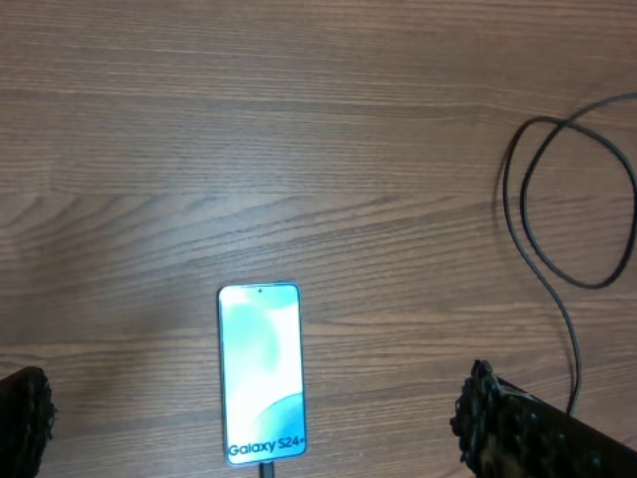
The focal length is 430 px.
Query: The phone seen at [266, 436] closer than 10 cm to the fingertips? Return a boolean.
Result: False
